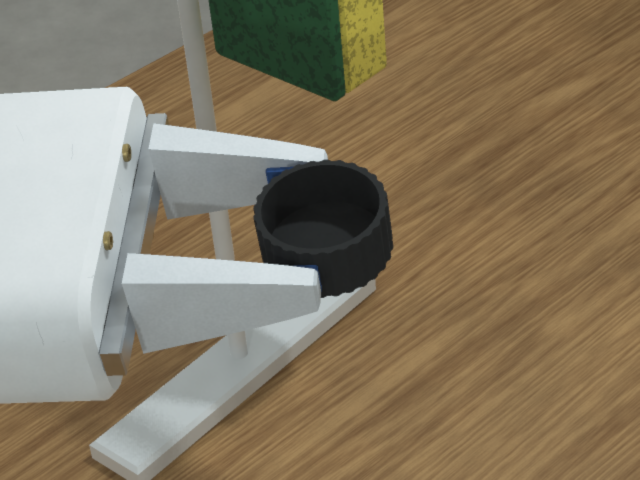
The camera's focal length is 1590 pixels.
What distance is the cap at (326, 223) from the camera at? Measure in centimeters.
44.2 cm.
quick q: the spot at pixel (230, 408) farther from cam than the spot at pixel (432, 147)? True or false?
False.
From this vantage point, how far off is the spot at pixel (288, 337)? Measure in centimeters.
73.0 cm.
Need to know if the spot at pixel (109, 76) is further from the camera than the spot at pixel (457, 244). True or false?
True.
